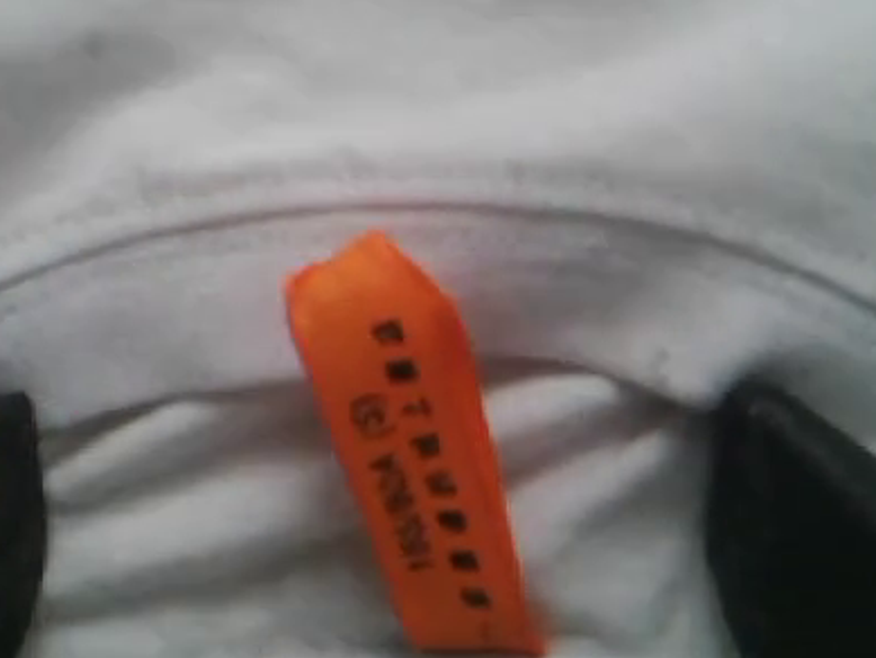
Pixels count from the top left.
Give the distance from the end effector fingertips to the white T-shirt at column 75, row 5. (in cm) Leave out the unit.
5.8
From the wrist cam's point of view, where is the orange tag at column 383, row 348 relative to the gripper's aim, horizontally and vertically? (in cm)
0.0 right and 2.2 up
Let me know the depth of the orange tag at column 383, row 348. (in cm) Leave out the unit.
10.1
